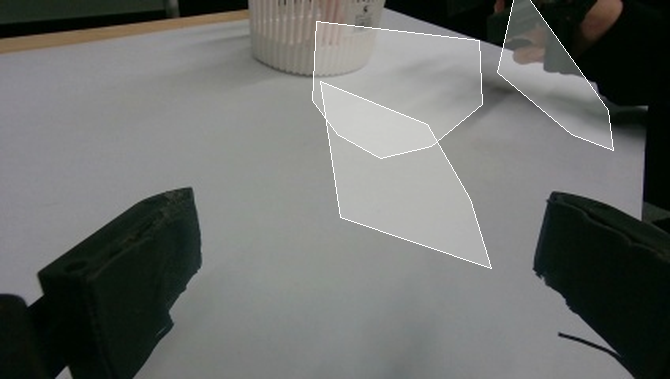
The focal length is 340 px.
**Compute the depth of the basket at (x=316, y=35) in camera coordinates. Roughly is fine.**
0.34 m from the camera.

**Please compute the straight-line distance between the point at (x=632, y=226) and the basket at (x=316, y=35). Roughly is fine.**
That's roughly 0.32 m.

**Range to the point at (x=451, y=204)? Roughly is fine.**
Roughly 0.24 m.

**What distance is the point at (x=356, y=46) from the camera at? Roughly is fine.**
I'd estimate 0.37 m.

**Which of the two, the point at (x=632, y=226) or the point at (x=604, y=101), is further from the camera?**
My answer is the point at (x=604, y=101).

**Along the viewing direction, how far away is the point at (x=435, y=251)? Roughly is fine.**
It's 0.20 m away.

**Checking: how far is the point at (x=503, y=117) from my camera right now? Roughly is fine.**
Roughly 0.36 m.

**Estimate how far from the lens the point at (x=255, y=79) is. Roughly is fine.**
The point at (x=255, y=79) sits about 0.34 m away.

